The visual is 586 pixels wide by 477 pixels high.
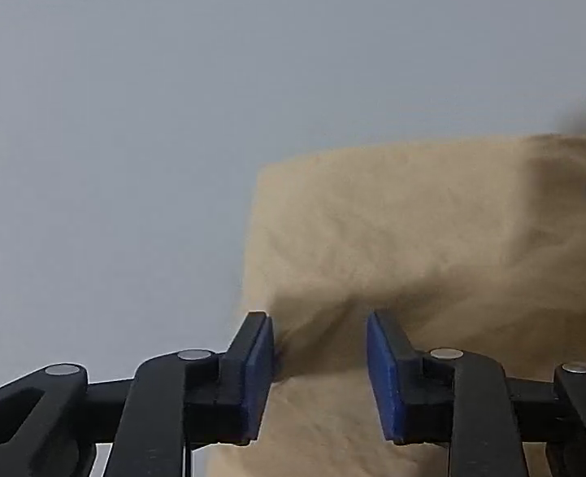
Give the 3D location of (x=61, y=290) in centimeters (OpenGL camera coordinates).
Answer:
(-10.2, -2.3, -25.4)

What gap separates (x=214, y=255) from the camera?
249 millimetres

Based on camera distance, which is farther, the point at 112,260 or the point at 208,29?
the point at 208,29

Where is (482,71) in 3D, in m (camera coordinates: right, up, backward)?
(0.094, 0.083, -0.285)

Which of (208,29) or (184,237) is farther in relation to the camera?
(208,29)

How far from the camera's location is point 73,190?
282 mm

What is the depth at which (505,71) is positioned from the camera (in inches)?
11.13

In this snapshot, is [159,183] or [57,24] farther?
[57,24]

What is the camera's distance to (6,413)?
9.4 centimetres

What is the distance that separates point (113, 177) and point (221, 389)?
0.623 ft

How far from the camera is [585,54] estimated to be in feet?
0.925

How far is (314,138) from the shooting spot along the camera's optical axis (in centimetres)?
27.2

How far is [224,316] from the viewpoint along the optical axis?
233mm

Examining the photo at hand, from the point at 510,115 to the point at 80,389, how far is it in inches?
9.11

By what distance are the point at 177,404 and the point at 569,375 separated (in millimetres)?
71

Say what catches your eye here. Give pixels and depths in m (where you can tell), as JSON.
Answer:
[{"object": "grey sofa seat", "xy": [65, 86], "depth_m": 0.325}, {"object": "tan garment", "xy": [431, 233]}]

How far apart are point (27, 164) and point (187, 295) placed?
128mm

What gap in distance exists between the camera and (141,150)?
0.287 m
